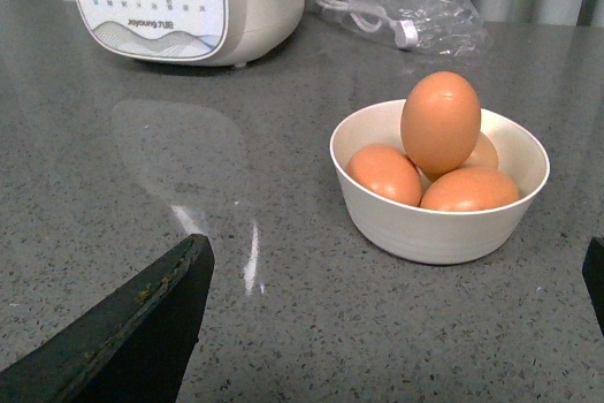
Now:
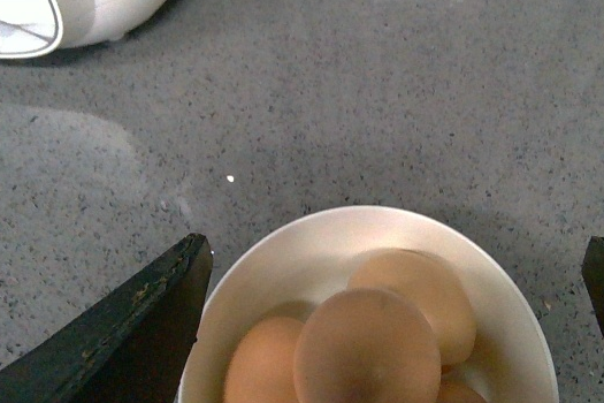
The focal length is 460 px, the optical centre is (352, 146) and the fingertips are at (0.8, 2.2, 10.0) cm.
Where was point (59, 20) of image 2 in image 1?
[224, 33]
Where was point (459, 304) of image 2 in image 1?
[489, 152]
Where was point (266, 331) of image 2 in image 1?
[367, 150]
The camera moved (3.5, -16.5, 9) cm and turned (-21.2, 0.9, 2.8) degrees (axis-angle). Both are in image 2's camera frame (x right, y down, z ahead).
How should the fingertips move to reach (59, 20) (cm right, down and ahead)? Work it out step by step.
In image 1: (224, 33)
Lens distortion: small
Without the rotation = (224, 33) rotated by (21.2, -0.9, -2.8) degrees = (181, -169)
Shift in y = -169 - 20 = -189 px
Pixels from centre = -169 - 146 = -315 px
Depth = (focal length * move down - pixels from centre * move ahead) / shift = (460 * (-16.5) - (-315) * 9) / (-189) = (-7590 - (-2835)) / (-189) = -4755 / (-189) = 25.2 cm
Right of the camera: about -16.3 cm
Down from the camera: about -7.0 cm
From the fingertips = (right, down, depth) - fingertips = (-16.3, -7.0, 25.2) - (0.8, 2.2, 10.0) = (-17.1, -9.2, 15.2) cm
Between the fingers? no
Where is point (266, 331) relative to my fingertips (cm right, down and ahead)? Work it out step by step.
In image 1: (367, 150)
Lens distortion: small
Without the rotation = (367, 150) rotated by (21.2, -0.9, -2.8) degrees = (356, -28)
Shift in y = -28 - 331 = -359 px
Pixels from centre = -28 - 146 = -174 px
Depth = (focal length * move down - pixels from centre * move ahead) / shift = (460 * (-16.5) - (-174) * 9) / (-359) = (-7590 - (-1566)) / (-359) = -6024 / (-359) = 16.8 cm
Right of the camera = (x - centre x) * depth / focal length = (266 - 352) * 16.8 / 460 = -3.1 cm
Down from the camera = (y - centre y) * depth / focal length = (331 - 146) * 16.8 / 460 = 6.8 cm
From the fingertips = (right, down, depth) - fingertips = (-3.1, 6.8, 16.8) - (0.8, 2.2, 10.0) = (-3.9, 4.6, 6.8) cm
Between the fingers? no
